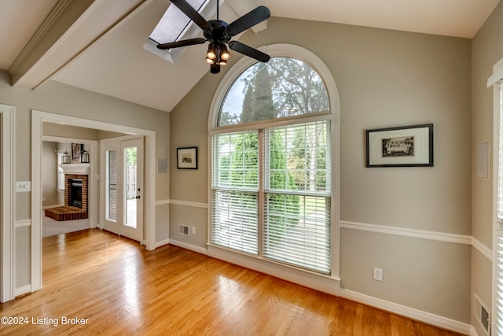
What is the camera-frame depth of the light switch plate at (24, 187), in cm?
229.1
